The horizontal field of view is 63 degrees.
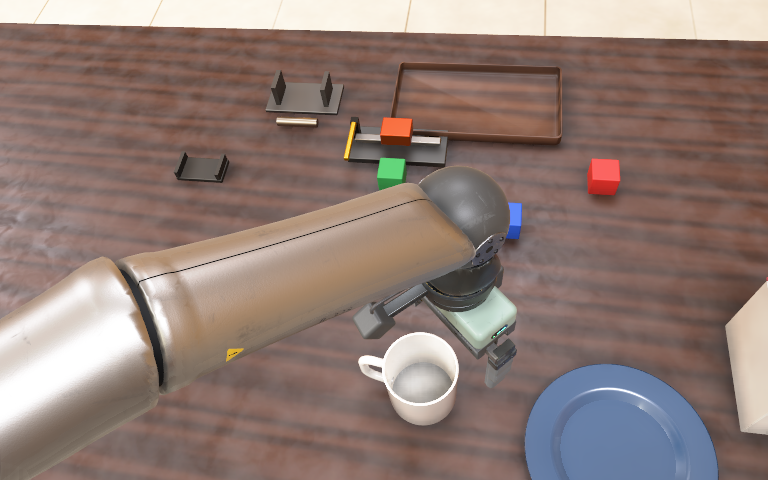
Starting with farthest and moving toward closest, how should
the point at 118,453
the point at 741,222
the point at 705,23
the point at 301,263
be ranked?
1. the point at 705,23
2. the point at 741,222
3. the point at 118,453
4. the point at 301,263

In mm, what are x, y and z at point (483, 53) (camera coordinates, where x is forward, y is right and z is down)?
(1132, 180, -337)

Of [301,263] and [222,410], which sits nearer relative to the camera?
[301,263]

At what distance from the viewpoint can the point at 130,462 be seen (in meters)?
0.804

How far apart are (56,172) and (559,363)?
2.878 ft

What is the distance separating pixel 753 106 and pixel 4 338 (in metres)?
1.092

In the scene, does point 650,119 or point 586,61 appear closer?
point 650,119

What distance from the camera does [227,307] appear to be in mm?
325

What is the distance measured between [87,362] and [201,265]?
0.072 metres

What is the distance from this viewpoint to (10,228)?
1.020 m

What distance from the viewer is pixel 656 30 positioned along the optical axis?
85.54 inches

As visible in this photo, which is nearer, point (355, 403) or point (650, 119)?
point (355, 403)

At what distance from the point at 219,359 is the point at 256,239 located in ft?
0.226

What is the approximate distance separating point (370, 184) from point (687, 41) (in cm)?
62.2

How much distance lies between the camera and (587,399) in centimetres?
78.5

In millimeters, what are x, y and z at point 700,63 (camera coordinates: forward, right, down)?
(1072, 542, -302)

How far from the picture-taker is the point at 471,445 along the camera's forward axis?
777mm

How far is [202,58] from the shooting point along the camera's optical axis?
1.193m

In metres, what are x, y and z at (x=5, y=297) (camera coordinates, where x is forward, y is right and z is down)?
(0.952, -0.575, 0.087)

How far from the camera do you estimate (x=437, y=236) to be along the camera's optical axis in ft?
1.353

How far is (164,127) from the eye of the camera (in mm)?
1107

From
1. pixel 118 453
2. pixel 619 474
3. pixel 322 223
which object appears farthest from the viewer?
pixel 118 453

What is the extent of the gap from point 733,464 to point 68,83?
4.076 feet
